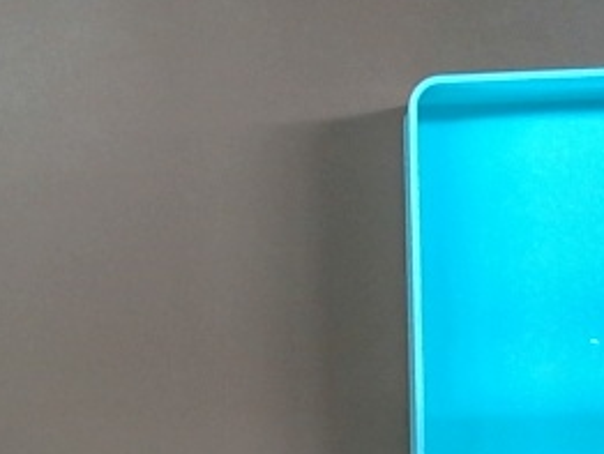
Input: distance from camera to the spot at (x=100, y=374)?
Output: around 0.55m
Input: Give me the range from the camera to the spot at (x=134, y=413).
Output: around 0.55m
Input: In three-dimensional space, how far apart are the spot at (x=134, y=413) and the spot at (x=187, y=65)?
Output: around 0.22m
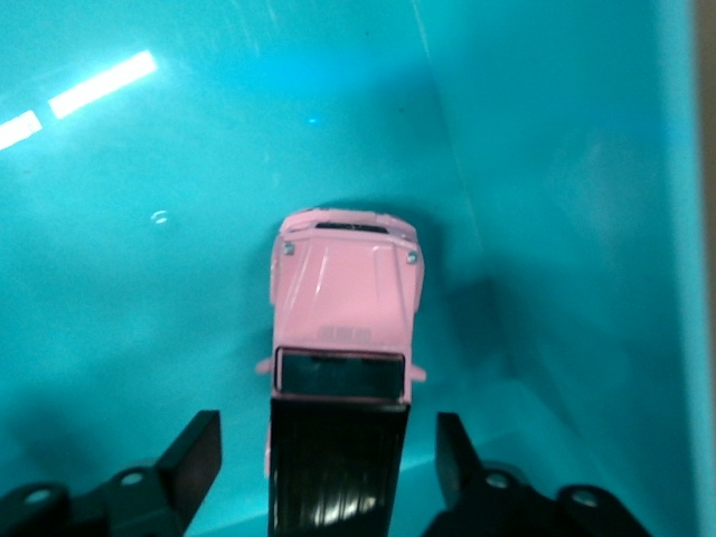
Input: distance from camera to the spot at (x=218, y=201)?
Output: around 0.16m
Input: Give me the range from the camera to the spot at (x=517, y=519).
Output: around 0.10m
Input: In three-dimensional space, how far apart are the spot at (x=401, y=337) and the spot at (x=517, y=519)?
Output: around 0.06m
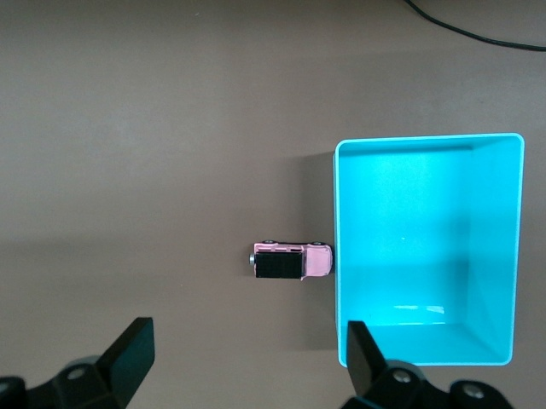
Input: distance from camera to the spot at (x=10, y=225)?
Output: around 0.56m
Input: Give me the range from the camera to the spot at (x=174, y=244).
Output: around 0.56m
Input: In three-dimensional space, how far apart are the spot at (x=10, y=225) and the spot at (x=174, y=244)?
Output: around 0.29m
